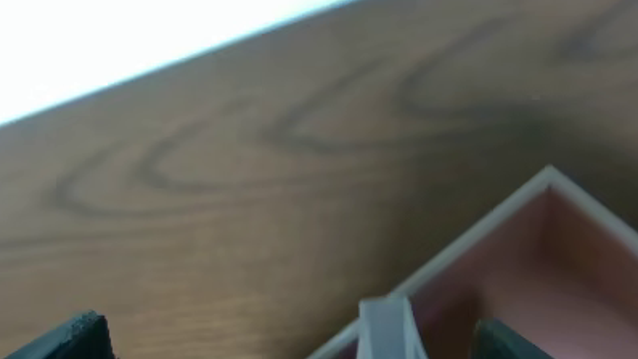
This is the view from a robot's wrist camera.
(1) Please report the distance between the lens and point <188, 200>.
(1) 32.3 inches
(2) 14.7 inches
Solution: 2
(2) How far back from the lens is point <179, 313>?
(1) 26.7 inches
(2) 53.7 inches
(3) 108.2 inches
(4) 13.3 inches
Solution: 4
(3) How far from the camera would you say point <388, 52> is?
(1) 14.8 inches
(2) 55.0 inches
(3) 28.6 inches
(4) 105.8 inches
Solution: 1
